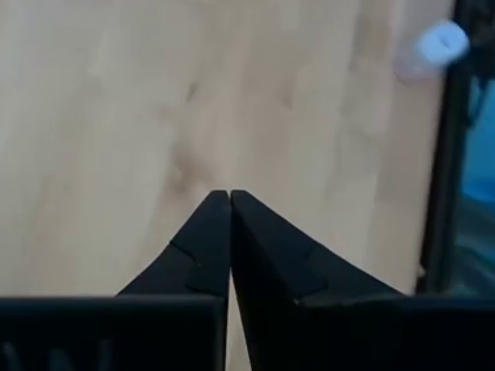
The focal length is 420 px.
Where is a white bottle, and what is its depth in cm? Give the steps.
Pixel: (442, 45)
Edges: (419, 39), (443, 68)
Apparent size = sqrt((443 - 419)^2 + (68 - 39)^2) = 38 px
Real size: about 3.3 cm
Distance from the camera = focal length * real size / apparent size = 420 * 3.3 / 38 = 36.5 cm
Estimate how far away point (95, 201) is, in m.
0.37
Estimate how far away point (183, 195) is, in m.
0.37
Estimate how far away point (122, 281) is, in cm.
35.2
